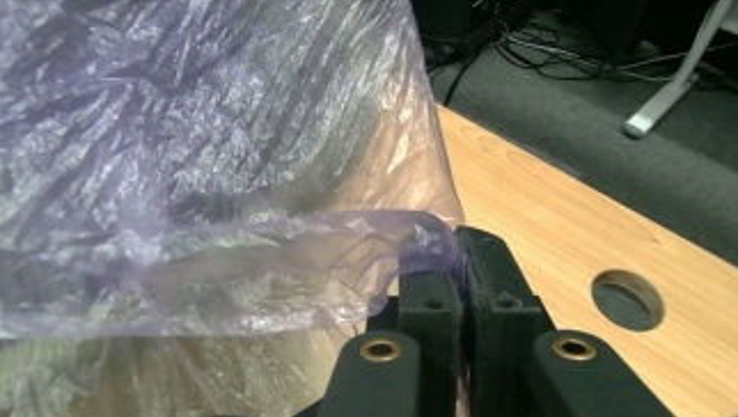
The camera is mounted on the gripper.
### nearer the camera? the surface at (x=725, y=56) or the surface at (x=723, y=3)
Use a full sentence.
Looking at the surface at (x=725, y=56) and the surface at (x=723, y=3), the camera sits closer to the surface at (x=723, y=3).

### Which is farther from the spot the photo was taken from, the surface at (x=624, y=111) or the surface at (x=516, y=19)? Use a full sentence.
Depth comparison of the surface at (x=624, y=111) and the surface at (x=516, y=19): the farther is the surface at (x=516, y=19).

### By what amount is the surface at (x=532, y=60) deeper than the surface at (x=622, y=333)? Use a full sentence.
Subtracting the depth of the surface at (x=622, y=333) from that of the surface at (x=532, y=60) gives 1.48 m.

### In this picture, how far from the camera is the surface at (x=532, y=33)? Use a full sentence.
The camera is separated from the surface at (x=532, y=33) by 1.90 m.

### Estimate how far the surface at (x=516, y=19) lies from the surface at (x=532, y=60) in the physical scene. Use a full sentence.
The surface at (x=532, y=60) and the surface at (x=516, y=19) sit about 0.19 m from each other.

